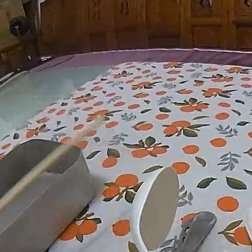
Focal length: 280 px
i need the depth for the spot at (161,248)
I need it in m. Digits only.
0.220
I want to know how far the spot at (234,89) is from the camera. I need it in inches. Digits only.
19.1
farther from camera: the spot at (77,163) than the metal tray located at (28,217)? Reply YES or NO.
YES.
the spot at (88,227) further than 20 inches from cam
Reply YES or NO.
NO.
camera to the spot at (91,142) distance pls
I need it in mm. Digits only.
415
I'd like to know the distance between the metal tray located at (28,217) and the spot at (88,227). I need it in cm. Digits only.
6.5
